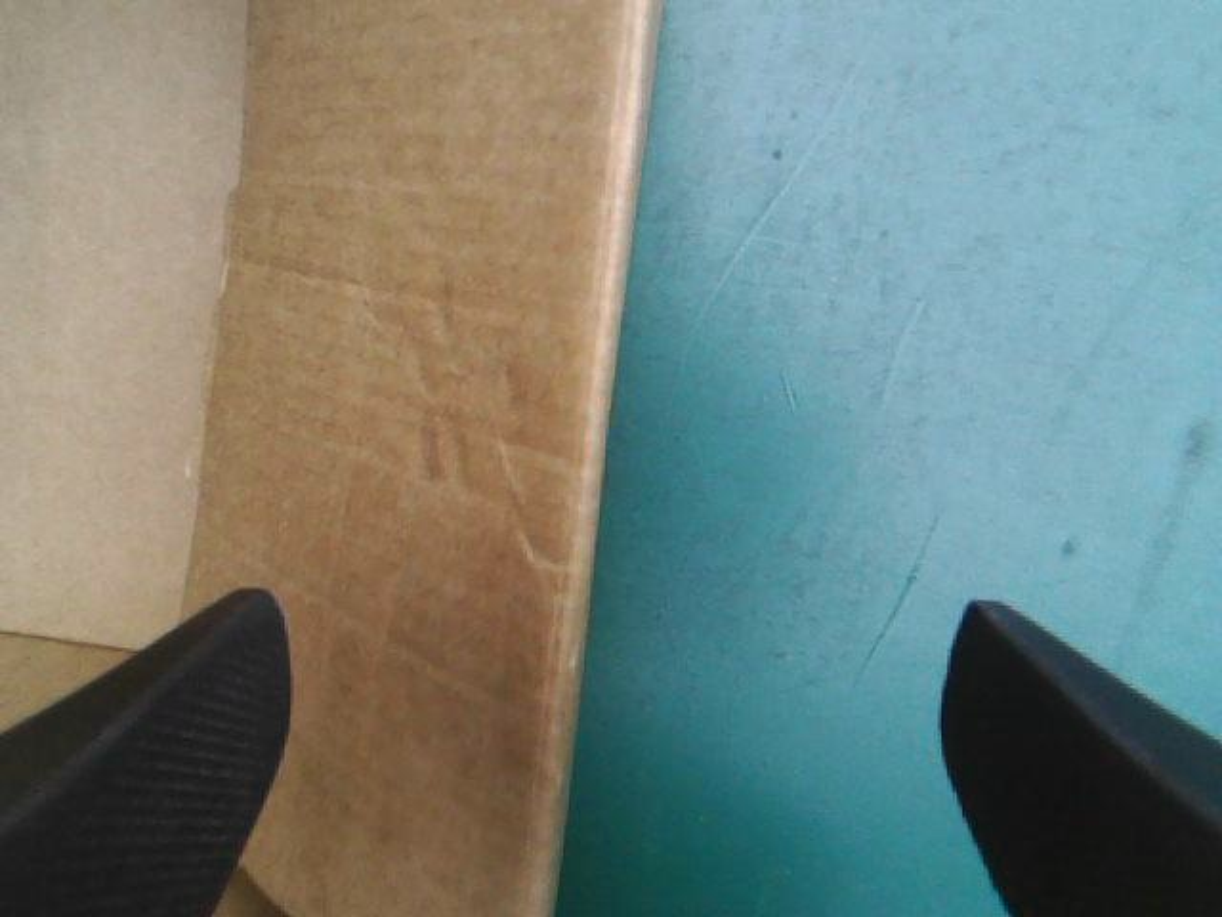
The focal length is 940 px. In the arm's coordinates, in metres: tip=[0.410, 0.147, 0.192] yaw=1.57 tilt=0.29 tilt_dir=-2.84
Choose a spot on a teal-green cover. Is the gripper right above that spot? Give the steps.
Teal-green cover: pixel (919, 386)
Going straight down, the gripper lands at: (651, 508)
Offset right in the picture ≈ 0.062 m
Offset up in the picture ≈ 0.031 m
Picture right, in the arm's axes = (cos(yaw), sin(yaw)) = (cos(1.57), sin(1.57)) = (0.001, 1.000)
Picture up, in the arm's axes = (-sin(yaw), cos(yaw)) = (-1.000, 0.001)
Move = offset right * picture right + offset up * picture up = 0.062 * (0.001, 1.000) + 0.031 * (-1.000, 0.001) = (-0.031, 0.062) m
Goal = tip + move = (0.410, 0.147) + (-0.031, 0.062) = (0.379, 0.209) m
Length of the move = sqrt((-0.031)^2 + 0.062^2) = 0.069 m
Lined up (within 0.02 m)? 0.069 >= 0.02, so no
